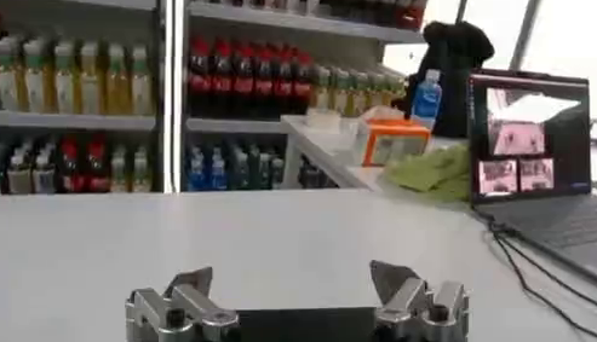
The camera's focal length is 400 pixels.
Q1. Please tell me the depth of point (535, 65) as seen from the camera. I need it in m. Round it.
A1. 2.53 m

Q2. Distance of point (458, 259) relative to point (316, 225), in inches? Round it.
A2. 8 in

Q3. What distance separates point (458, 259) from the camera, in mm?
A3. 540 mm

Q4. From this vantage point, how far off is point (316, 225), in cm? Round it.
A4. 57 cm

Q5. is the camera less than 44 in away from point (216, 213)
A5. yep

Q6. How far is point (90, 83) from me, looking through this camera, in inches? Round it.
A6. 47 in

